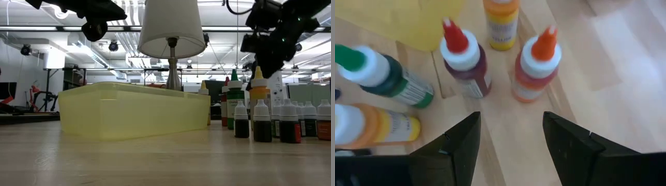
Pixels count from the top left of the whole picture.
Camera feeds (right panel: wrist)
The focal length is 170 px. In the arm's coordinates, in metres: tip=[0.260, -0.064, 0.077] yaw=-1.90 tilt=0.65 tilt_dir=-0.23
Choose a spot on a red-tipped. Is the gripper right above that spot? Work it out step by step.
Red-tipped: at (464, 62)
Where the gripper would land: (513, 130)
Offset right in the picture ≈ -0.035 m
Offset up in the picture ≈ 0.041 m
Picture right, in the arm's axes = (cos(yaw), sin(yaw)) = (cos(-1.90), sin(-1.90)) = (-0.323, -0.946)
Picture up, in the arm's axes = (-sin(yaw), cos(yaw)) = (0.946, -0.323)
Move = offset right * picture right + offset up * picture up = -0.035 * (-0.323, -0.946) + 0.041 * (0.946, -0.323) = (0.050, 0.020) m
Goal = tip + move = (0.260, -0.064) + (0.050, 0.020) = (0.310, -0.044) m
Length of the move = sqrt(0.050^2 + 0.020^2) = 0.054 m
Lined up (within 0.02 m)? 0.054 >= 0.02, so no
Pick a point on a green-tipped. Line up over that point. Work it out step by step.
Green-tipped: at (377, 75)
Where the gripper would land: (513, 130)
Offset right in the picture ≈ -0.101 m
Offset up in the picture ≈ 0.033 m
Picture right, in the arm's axes = (cos(yaw), sin(yaw)) = (cos(-1.90), sin(-1.90)) = (-0.323, -0.946)
Picture up, in the arm's axes = (-sin(yaw), cos(yaw)) = (0.946, -0.323)
Move = offset right * picture right + offset up * picture up = -0.101 * (-0.323, -0.946) + 0.033 * (0.946, -0.323) = (0.064, 0.085) m
Goal = tip + move = (0.260, -0.064) + (0.064, 0.085) = (0.324, 0.021) m
Length of the move = sqrt(0.064^2 + 0.085^2) = 0.106 m
Lined up before the move (within 0.02 m)? 0.106 >= 0.02, so no
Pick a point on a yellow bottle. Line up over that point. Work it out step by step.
Yellow bottle: at (371, 124)
Where the gripper would land: (513, 130)
Offset right in the picture ≈ -0.109 m
Offset up in the picture ≈ -0.001 m
Picture right, in the arm's axes = (cos(yaw), sin(yaw)) = (cos(-1.90), sin(-1.90)) = (-0.323, -0.946)
Picture up, in the arm's axes = (-sin(yaw), cos(yaw)) = (0.946, -0.323)
Move = offset right * picture right + offset up * picture up = -0.109 * (-0.323, -0.946) + (-0.001) * (0.946, -0.323) = (0.034, 0.103) m
Goal = tip + move = (0.260, -0.064) + (0.034, 0.103) = (0.294, 0.039) m
Length of the move = sqrt(0.034^2 + 0.103^2) = 0.108 m
Lined up before the move (within 0.02 m)? 0.108 >= 0.02, so no
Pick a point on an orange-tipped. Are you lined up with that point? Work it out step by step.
Orange-tipped: at (537, 68)
Where the gripper would land: (513, 130)
Offset right in the picture ≈ 0.015 m
Offset up in the picture ≈ 0.035 m
Picture right, in the arm's axes = (cos(yaw), sin(yaw)) = (cos(-1.90), sin(-1.90)) = (-0.323, -0.946)
Picture up, in the arm's axes = (-sin(yaw), cos(yaw)) = (0.946, -0.323)
Move = offset right * picture right + offset up * picture up = 0.015 * (-0.323, -0.946) + 0.035 * (0.946, -0.323) = (0.028, -0.025) m
Goal = tip + move = (0.260, -0.064) + (0.028, -0.025) = (0.288, -0.089) m
Length of the move = sqrt(0.028^2 + (-0.025)^2) = 0.038 m
Lined up (within 0.02 m)? 0.038 >= 0.02, so no
